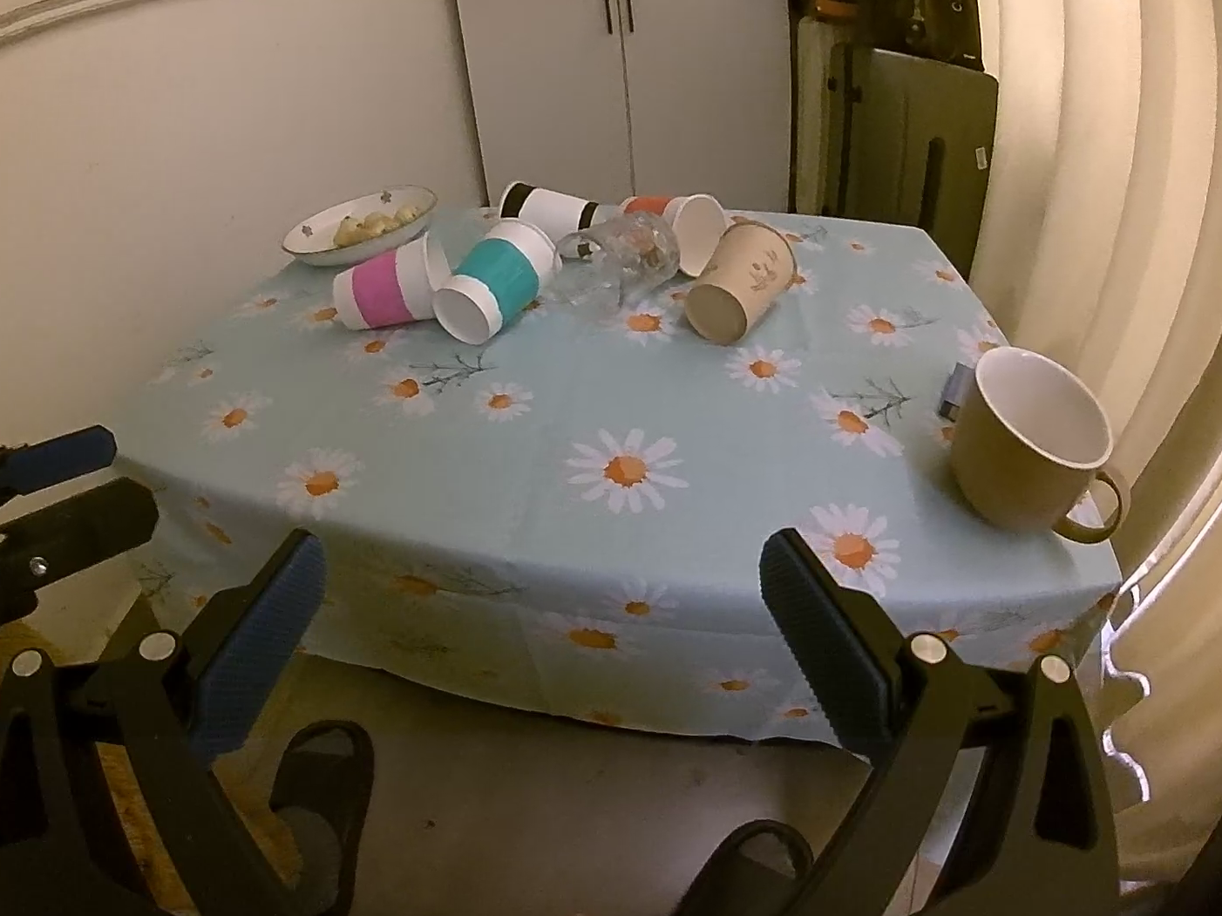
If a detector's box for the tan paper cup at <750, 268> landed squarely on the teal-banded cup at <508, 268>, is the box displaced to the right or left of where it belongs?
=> left
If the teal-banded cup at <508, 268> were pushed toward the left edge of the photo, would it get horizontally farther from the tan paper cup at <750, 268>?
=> yes
